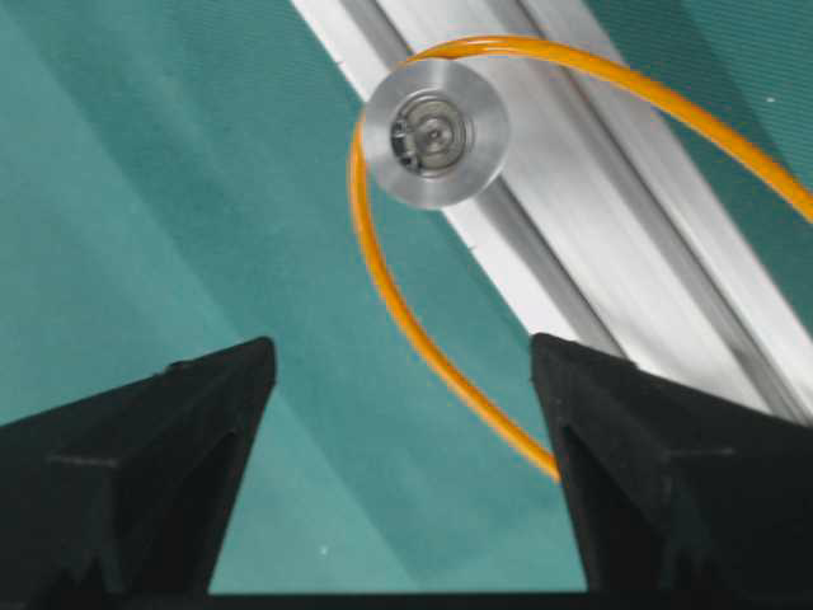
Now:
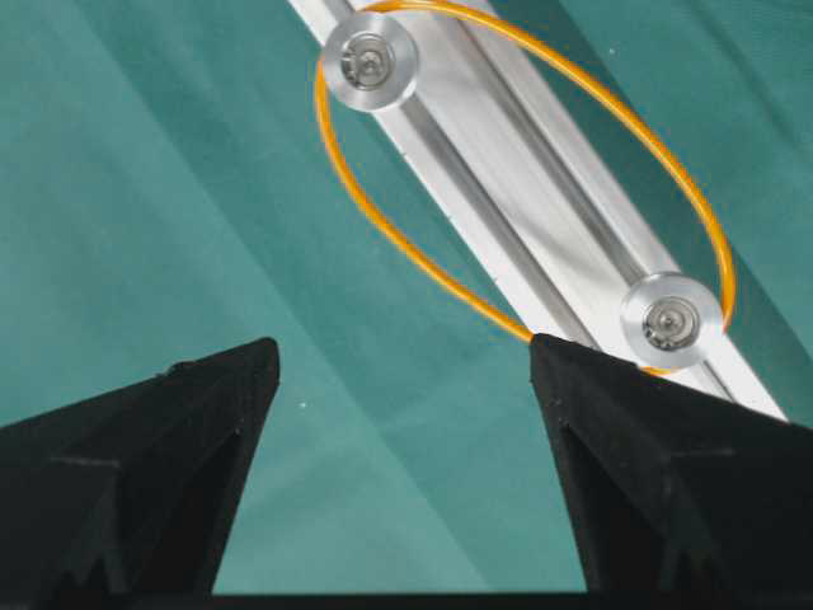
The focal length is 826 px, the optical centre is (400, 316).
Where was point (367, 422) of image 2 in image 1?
[407, 578]
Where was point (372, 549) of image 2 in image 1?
out of view
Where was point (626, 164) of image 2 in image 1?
[783, 261]
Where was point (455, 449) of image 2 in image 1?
out of view
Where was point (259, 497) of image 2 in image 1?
out of view
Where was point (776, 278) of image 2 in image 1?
out of view
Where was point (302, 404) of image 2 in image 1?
[323, 549]
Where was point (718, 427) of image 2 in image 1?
on the gripper
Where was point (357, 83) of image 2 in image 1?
[415, 167]
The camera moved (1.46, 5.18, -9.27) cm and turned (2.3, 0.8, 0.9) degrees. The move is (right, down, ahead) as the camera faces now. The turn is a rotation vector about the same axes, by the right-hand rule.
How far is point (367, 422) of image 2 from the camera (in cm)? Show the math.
In image 1: (407, 578)
Lens distortion: small
With the camera's turn undone = (407, 578) rotated by (-2.3, -0.8, -0.9) degrees = (400, 615)
Disparity in y = 615 - 422 = 193 px
Pixels from centre = 615 - 316 = 299 px
Depth = (focal length × move down - pixels from centre × move ahead) / disparity = (826 × 5.18 - 299 × (-9.27)) / 193 = (4278.68 - (-2771.73)) / 193 = 7050.41 / 193 = 36.5 cm
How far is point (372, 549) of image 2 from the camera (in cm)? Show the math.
In image 1: out of view, so can't triangulate
Depth ≈ 37.8 cm
